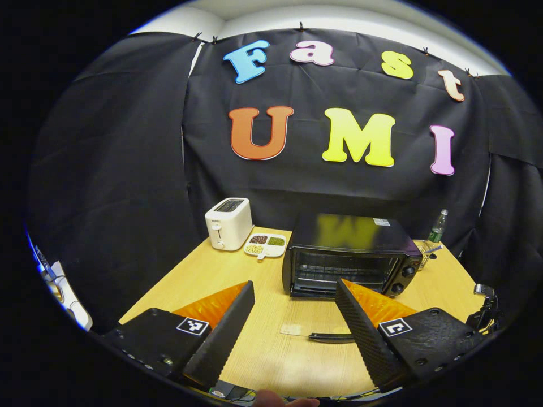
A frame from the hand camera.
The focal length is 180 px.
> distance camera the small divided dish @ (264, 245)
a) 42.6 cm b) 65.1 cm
b
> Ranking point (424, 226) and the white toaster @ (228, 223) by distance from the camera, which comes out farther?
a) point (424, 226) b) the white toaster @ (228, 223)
a
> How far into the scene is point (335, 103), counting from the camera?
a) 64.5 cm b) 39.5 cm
a
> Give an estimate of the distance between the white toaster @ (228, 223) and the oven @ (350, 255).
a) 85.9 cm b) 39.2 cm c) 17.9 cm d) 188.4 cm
b
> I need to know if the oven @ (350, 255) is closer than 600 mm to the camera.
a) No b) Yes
b
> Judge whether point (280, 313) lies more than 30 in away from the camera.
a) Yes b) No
b
